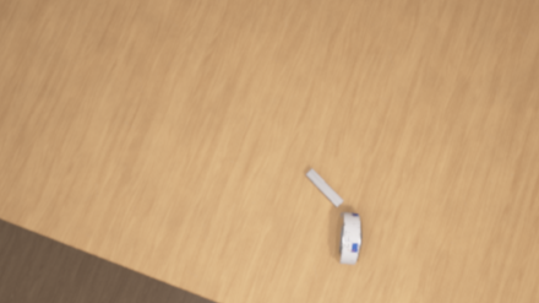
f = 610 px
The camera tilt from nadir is 10°.
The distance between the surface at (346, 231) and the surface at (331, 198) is 88 mm.
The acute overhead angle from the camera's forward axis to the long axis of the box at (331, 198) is 42°.
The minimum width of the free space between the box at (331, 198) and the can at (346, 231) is 15 mm.
